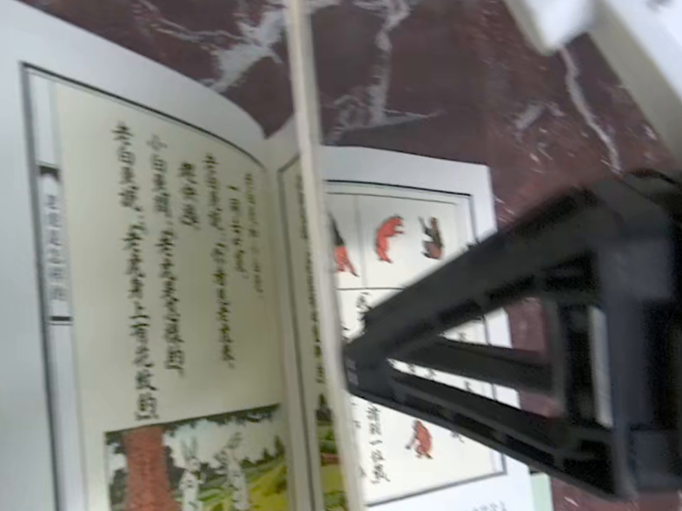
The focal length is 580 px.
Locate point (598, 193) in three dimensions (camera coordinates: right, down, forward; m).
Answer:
(0.070, -0.015, 0.165)

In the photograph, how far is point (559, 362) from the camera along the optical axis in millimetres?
151

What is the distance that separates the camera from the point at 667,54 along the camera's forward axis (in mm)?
137

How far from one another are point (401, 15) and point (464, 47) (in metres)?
0.049

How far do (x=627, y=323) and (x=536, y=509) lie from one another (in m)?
0.254

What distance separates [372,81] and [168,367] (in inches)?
7.76

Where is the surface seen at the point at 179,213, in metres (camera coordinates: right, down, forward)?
(-0.073, -0.016, 0.263)

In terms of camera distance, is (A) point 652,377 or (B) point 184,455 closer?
(A) point 652,377

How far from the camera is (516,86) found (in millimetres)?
413

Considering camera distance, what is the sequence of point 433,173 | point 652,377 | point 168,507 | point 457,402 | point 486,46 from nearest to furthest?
point 652,377
point 457,402
point 168,507
point 433,173
point 486,46

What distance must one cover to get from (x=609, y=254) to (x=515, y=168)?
27.5 cm

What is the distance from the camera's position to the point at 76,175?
0.240 m

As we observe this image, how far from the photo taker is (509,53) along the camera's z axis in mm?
415

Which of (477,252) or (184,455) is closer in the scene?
(477,252)

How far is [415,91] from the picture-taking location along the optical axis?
14.35 inches

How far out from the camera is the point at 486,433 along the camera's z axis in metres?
0.160

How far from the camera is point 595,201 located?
160 mm

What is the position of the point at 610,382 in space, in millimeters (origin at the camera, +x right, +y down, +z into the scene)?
(62, 28, 136)

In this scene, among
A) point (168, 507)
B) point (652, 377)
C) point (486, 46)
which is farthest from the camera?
point (486, 46)

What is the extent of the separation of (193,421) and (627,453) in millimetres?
168

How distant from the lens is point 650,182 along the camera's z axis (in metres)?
0.164

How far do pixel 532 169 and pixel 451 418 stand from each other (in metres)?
0.275

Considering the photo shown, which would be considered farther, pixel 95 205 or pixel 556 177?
pixel 556 177
